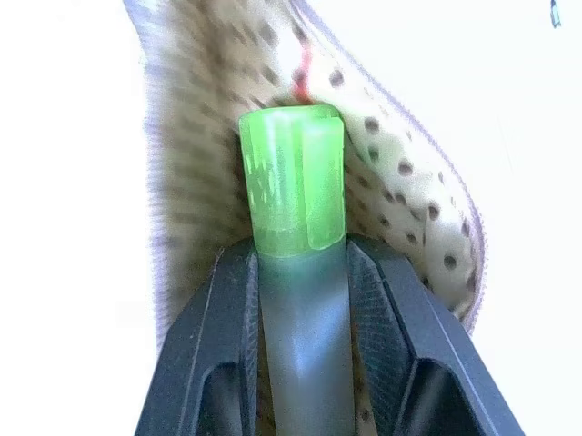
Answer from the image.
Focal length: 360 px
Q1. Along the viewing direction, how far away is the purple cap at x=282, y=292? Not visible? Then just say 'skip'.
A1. skip

Q2. I'd like to know the distance between the point at x=386, y=222 and the light-green cap at x=293, y=191. Not visible? Then just say 'skip'.
A2. 2.8cm.

